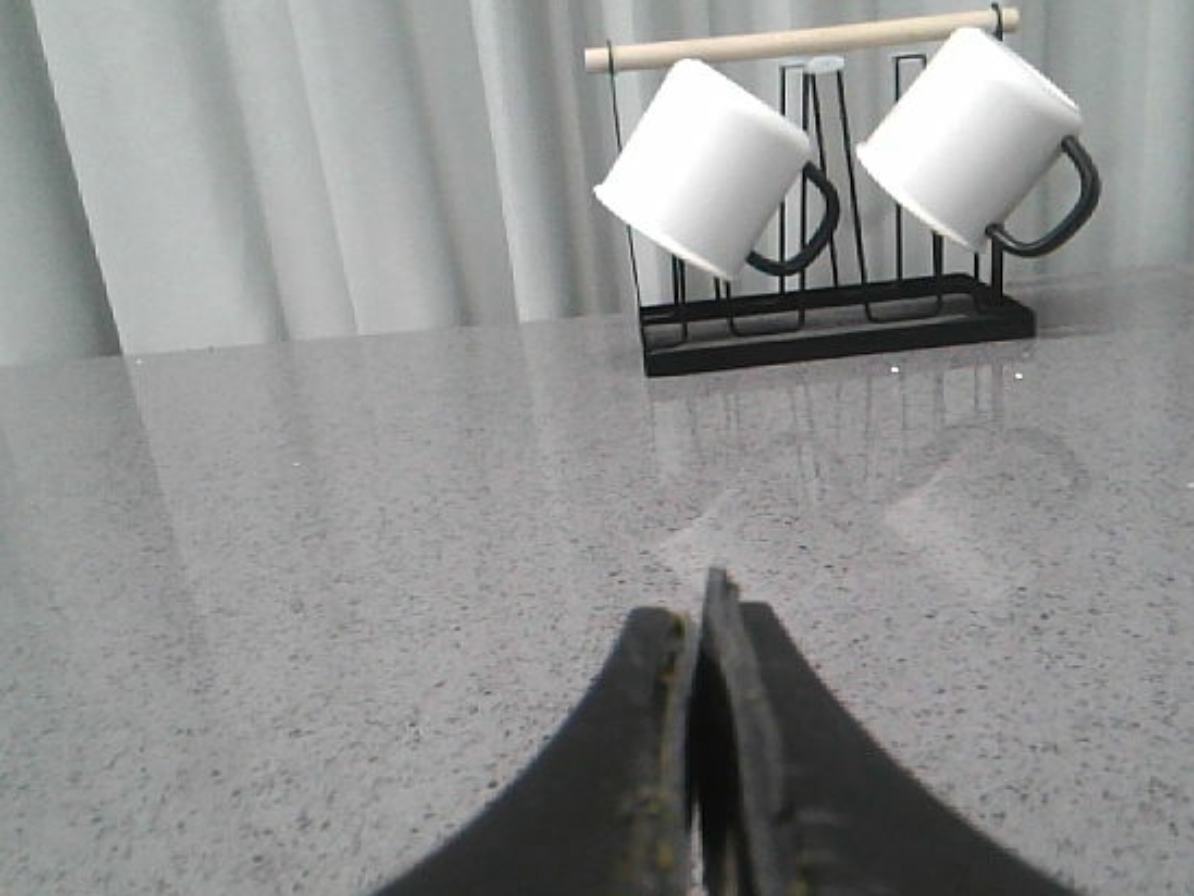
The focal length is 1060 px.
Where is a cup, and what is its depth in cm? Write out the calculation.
Position in the image: (707, 164)
Opposite edges: (683, 258), (776, 113)
Apparent span = √((776 - 683)² + (258 - 113)²) = 172 px
Physical span ≈ 8.5 cm
Depth = focal length · physical span / apparent span = 1060 · 8.5 / 172 = 52.4 cm
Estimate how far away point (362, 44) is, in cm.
72.4
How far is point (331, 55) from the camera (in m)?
0.723
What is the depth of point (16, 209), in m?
0.760
